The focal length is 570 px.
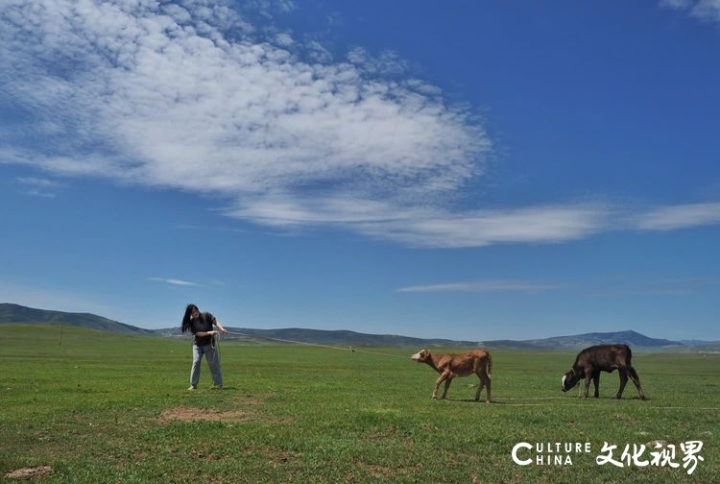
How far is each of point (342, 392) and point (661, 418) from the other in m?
11.1

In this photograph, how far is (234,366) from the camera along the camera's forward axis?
148 ft

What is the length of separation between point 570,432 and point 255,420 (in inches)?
306

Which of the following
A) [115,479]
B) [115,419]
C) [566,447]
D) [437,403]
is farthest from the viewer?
[437,403]

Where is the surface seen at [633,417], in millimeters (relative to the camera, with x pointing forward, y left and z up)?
(16031, -7719, -4952)

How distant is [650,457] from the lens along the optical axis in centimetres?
1145

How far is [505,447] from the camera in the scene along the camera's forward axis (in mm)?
11945

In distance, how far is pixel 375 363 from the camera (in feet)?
200

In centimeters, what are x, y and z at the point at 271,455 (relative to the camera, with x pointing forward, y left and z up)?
(1115, 175, -420)

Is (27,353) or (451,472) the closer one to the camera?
(451,472)

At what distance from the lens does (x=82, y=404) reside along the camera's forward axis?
1683 cm

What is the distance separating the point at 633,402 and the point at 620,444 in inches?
372

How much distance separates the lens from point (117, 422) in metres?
14.2

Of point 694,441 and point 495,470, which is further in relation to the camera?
point 694,441

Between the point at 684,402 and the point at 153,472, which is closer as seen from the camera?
the point at 153,472

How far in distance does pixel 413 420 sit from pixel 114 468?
23.2ft

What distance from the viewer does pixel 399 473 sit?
33.1 feet

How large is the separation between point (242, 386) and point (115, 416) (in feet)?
29.4

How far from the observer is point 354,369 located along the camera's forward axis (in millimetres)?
45562

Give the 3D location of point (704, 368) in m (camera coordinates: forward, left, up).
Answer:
(76.25, -46.26, -16.97)

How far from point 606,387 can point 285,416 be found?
21.4m

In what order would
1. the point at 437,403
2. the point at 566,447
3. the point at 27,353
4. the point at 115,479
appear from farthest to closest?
the point at 27,353
the point at 437,403
the point at 566,447
the point at 115,479

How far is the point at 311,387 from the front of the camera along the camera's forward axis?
23750 millimetres
